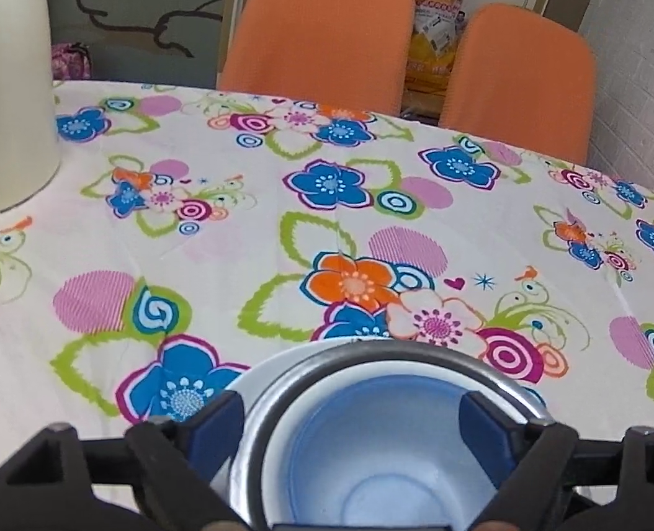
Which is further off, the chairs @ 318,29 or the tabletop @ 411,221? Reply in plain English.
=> The chairs are the more distant one.
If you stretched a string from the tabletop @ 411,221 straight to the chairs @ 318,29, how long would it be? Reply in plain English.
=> Straight line: 63.0 centimeters.
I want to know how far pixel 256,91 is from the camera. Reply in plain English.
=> Its depth is about 88.3 centimeters.
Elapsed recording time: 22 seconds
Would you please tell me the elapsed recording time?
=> The elapsed recording time is 22 seconds.
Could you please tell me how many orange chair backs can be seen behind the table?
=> There are two orange chair backs behind the table.
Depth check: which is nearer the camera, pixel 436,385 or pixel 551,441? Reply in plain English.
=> Pixel 551,441, by the look of it.
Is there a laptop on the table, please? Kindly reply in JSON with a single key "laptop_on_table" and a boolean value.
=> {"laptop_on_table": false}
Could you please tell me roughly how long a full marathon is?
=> About 42.2 kilometers
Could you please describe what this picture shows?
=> A black gripper is positioned around a stack of round dishes, with a light blue one on top, on a table covered with a colorful floral cloth, with orange chairs behind it.
